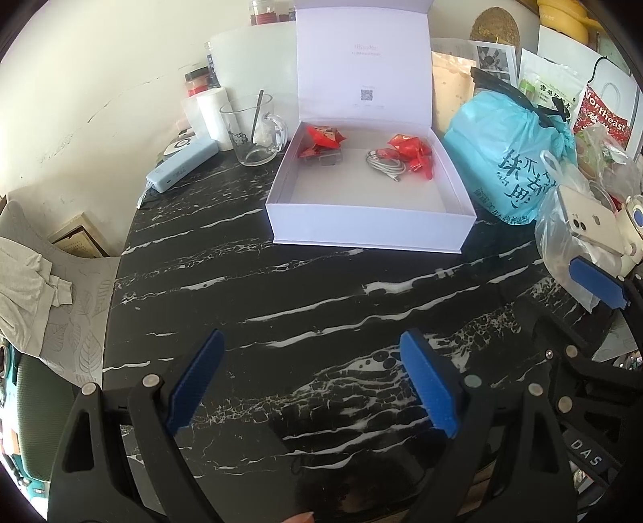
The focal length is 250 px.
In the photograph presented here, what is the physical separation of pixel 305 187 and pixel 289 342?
0.218 metres

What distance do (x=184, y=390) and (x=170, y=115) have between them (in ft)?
2.243

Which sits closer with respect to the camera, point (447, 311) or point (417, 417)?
point (417, 417)

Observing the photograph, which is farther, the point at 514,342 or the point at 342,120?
the point at 342,120

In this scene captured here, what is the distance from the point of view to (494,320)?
205 millimetres

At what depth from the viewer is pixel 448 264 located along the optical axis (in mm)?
251

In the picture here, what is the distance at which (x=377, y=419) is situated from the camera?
16.9cm

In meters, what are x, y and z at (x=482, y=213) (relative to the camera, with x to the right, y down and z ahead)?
(0.248, -0.066, 0.295)

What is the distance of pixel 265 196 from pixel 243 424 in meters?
0.289

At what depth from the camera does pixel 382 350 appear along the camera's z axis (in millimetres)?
205

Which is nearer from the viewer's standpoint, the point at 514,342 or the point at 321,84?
the point at 514,342

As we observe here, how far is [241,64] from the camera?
1.076ft

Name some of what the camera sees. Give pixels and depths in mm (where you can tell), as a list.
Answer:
- white box (370, 225): 246 mm
- coiled white cable (383, 165)

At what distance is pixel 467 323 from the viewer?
0.208 metres

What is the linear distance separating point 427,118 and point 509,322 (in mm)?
331

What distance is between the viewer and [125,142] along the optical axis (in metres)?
0.494

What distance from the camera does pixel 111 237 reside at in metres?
0.704

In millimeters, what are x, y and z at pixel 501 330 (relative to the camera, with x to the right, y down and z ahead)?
(198, 76, 196)
